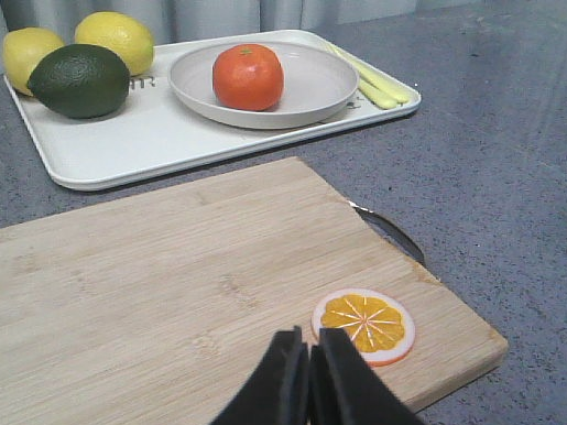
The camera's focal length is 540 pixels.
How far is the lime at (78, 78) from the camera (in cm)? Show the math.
Actual size ≈ 6.5 cm
Edge pixels: (78, 44), (78, 118)
Size in pixels = 118 − 44 = 74 px
Depth = focal length × actual size / size in pixels = 540 × 6.5 / 74 = 47.4 cm
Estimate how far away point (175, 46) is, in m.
0.665
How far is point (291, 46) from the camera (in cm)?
64.3
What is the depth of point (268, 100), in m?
0.526
